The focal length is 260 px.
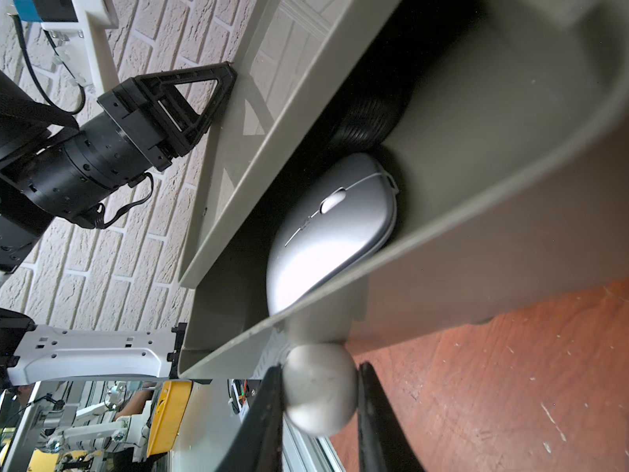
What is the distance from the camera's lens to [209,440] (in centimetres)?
61.2

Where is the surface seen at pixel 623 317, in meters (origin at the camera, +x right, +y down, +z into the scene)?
(0.179, 0.044, 0.147)

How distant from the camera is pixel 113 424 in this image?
3.446ft

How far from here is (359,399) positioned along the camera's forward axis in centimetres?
7.3

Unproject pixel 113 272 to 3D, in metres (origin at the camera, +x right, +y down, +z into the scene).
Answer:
(-0.481, 0.081, 0.656)

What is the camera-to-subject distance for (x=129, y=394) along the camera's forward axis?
3.535ft

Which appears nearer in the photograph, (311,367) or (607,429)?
(311,367)

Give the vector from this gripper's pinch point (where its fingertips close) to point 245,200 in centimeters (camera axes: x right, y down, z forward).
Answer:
(-3.1, -6.3, 1.0)

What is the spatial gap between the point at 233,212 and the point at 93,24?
0.784 feet

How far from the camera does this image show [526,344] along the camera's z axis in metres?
0.181

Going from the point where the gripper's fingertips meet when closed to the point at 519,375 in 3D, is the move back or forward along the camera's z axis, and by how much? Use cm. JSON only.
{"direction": "forward", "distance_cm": 8.5}

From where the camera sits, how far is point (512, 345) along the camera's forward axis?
0.616ft

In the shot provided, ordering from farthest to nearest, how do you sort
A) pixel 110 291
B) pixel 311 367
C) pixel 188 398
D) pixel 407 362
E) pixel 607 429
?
pixel 188 398 → pixel 110 291 → pixel 407 362 → pixel 607 429 → pixel 311 367

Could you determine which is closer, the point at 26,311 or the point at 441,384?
the point at 441,384

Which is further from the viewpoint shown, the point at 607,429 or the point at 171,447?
the point at 171,447

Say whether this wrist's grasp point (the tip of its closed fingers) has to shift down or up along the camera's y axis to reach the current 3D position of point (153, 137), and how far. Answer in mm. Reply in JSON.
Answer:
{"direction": "up", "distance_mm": 129}

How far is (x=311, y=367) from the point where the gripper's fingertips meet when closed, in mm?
20

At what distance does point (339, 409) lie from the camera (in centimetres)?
7.5

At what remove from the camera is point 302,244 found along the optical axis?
13.6cm

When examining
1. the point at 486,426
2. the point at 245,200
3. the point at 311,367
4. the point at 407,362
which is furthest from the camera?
the point at 407,362

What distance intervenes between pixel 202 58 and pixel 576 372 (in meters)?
0.824

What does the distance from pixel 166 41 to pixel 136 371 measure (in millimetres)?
657

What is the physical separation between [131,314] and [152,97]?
64.4 centimetres

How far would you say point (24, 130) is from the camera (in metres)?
0.222

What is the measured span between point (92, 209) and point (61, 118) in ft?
0.252

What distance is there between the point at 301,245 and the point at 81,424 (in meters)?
1.386

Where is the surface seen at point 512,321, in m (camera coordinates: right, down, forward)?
(0.147, 0.059, 0.191)
